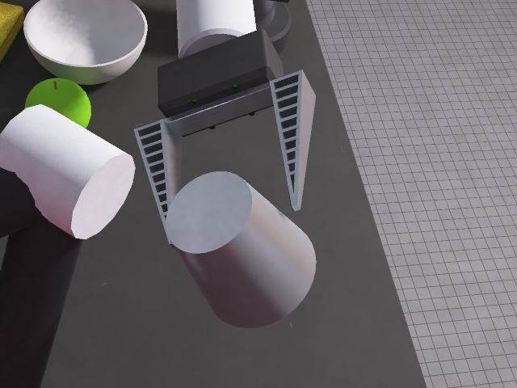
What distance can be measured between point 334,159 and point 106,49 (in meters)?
0.303

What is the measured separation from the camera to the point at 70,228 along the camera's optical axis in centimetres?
45.0

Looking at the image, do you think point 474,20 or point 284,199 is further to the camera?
point 474,20

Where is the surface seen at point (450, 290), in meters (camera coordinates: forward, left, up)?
(1.799, -0.433, -0.218)

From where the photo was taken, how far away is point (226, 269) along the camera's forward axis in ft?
1.642

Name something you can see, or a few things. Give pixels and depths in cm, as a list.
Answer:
- cup (240, 250): 49.4 cm

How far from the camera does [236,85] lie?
594 mm

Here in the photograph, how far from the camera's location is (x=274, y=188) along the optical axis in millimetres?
847

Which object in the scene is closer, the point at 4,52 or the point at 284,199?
the point at 284,199

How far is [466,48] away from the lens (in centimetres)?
234.7

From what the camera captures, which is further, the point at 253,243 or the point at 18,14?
the point at 18,14

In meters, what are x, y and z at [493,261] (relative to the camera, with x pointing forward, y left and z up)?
(1.865, -0.549, -0.158)

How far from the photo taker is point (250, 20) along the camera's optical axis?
2.114 feet

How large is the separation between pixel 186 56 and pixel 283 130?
0.404ft

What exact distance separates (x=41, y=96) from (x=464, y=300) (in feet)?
4.065

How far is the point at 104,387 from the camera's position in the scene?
686 mm

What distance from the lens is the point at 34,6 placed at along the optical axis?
2.947ft

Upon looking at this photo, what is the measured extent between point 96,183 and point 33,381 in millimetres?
170
